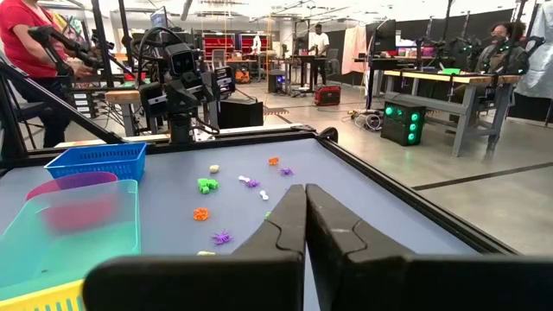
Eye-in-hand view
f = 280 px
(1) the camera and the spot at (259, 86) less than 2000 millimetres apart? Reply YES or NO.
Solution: NO
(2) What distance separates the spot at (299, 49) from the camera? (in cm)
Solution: about 469.4 centimetres
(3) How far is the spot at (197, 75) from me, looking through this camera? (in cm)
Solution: about 56.4 centimetres
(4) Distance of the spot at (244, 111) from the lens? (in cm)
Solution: about 290.2 centimetres
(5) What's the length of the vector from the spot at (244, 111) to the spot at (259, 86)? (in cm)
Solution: about 205.3 centimetres
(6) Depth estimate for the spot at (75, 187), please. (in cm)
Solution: about 48.0 centimetres
